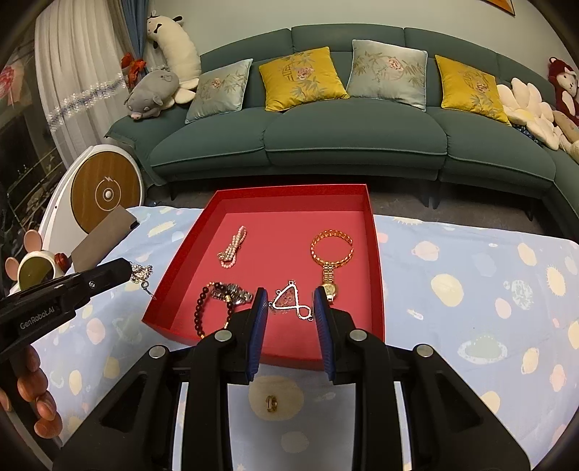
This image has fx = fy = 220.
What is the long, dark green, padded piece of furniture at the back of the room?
A sofa
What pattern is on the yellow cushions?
They have a floral pattern with leaves and flowers.
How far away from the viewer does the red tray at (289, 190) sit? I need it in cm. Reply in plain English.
The range from the camera to the red tray at (289, 190) is 33.3 cm.
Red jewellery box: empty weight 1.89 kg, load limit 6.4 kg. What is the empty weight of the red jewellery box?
1.89 kg
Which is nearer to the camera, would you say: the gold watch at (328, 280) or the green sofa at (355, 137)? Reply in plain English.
For the gold watch at (328, 280) versus the green sofa at (355, 137), closer to the camera is the gold watch.
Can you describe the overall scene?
A shallow red box holding several pieces of jewellery sits on a table with a pale spotted cloth. Black gripper arms reach in from the front and the left, and part of a person's hand shows at the left edge. Behind the table is a sofa with cushions and stuffed toys.
